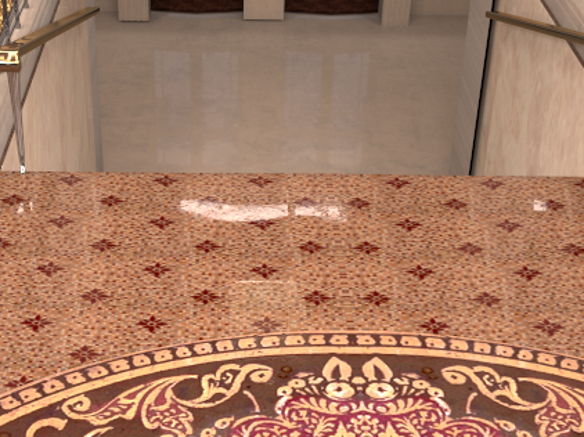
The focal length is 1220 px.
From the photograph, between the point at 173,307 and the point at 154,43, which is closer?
the point at 173,307

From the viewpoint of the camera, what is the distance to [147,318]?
6.02m

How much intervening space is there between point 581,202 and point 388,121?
888cm

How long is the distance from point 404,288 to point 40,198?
224cm

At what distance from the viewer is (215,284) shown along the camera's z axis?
6.35m

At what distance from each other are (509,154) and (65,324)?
21.3ft

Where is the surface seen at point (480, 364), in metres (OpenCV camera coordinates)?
(0.89, 0.69, 5.79)

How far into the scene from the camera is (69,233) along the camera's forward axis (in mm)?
6799

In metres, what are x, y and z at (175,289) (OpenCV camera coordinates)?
(-0.60, 0.36, 6.29)

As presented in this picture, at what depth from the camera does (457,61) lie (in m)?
18.1

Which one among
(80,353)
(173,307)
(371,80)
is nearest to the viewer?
(80,353)

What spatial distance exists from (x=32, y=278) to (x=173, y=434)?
1543 millimetres

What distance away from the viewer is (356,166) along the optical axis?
14883 millimetres

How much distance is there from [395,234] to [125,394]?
6.87ft

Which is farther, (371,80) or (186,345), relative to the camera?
(371,80)

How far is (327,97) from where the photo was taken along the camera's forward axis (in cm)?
1679

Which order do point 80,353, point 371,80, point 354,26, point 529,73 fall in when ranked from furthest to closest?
point 354,26, point 371,80, point 529,73, point 80,353

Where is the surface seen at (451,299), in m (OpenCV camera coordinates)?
(0.82, 0.42, 6.30)

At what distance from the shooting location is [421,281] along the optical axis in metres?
6.45

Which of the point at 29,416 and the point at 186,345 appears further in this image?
the point at 186,345

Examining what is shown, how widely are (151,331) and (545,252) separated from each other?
2.27 metres

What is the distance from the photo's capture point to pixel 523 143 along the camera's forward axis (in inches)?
435

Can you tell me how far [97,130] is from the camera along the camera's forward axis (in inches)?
527
